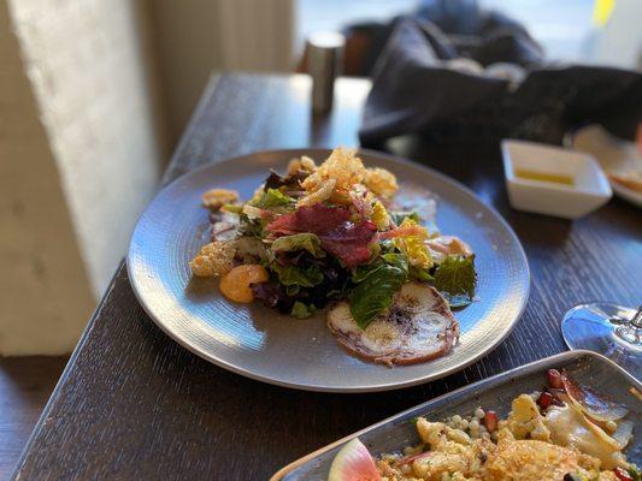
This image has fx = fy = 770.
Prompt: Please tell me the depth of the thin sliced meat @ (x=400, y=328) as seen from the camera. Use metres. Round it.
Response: 0.49 m.

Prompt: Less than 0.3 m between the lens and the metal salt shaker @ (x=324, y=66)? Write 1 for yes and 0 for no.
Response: 0

